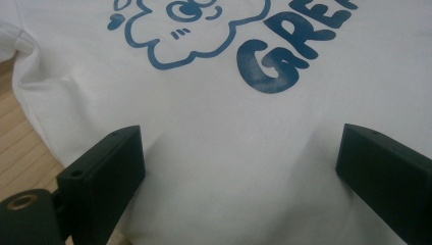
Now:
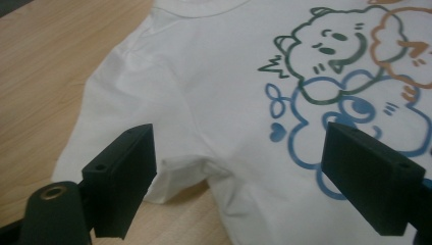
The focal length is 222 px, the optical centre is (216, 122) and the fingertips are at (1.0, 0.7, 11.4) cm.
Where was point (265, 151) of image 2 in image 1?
[98, 38]
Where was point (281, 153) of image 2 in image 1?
[116, 38]
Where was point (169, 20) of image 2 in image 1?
out of view
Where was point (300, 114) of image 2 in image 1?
[144, 5]
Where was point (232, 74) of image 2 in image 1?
out of view
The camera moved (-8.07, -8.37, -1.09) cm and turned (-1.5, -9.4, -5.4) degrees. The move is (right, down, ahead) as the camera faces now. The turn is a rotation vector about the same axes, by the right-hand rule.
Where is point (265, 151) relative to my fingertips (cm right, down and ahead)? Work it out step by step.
Same point in image 1: (98, 38)
Lens distortion: small
Without the rotation = (98, 38) rotated by (1.5, 9.4, 5.4) degrees = (148, 29)
Shift in y = 29 - 151 = -122 px
Pixels from centre = 29 - 122 = -93 px
Depth = (focal length · move down - pixels from centre · move ahead) / shift = (222 · (-8.37) - (-93) · (-1.09)) / (-122) = (-1858.14 - 101.37) / (-122) = -1959.51 / (-122) = 16.1 cm
Right of the camera = (x - centre x) · depth / focal length = (265 - 216) · 16.1 / 222 = 3.6 cm
Down from the camera = (y - centre y) · depth / focal length = (151 - 122) · 16.1 / 222 = 2.1 cm
From the fingertips = (right, down, depth) - fingertips = (3.6, 2.1, 16.1) - (1.0, 0.7, 11.4) = (2.6, 1.4, 4.7) cm
Would closing now pinch that exact spot? no
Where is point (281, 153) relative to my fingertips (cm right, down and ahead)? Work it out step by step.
Same point in image 1: (116, 38)
Lens distortion: small
Without the rotation = (116, 38) rotated by (1.5, 9.4, 5.4) degrees = (164, 29)
Shift in y = 29 - 153 = -124 px
Pixels from centre = 29 - 122 = -93 px
Depth = (focal length · move down - pixels from centre · move ahead) / shift = (222 · (-8.37) - (-93) · (-1.09)) / (-124) = (-1858.14 - 101.37) / (-124) = -1959.51 / (-124) = 15.8 cm
Right of the camera = (x - centre x) · depth / focal length = (281 - 216) · 15.8 / 222 = 4.6 cm
Down from the camera = (y - centre y) · depth / focal length = (153 - 122) · 15.8 / 222 = 2.2 cm
From the fingertips = (right, down, depth) - fingertips = (4.6, 2.2, 15.8) - (1.0, 0.7, 11.4) = (3.6, 1.5, 4.4) cm
Would closing now pinch that exact spot? no
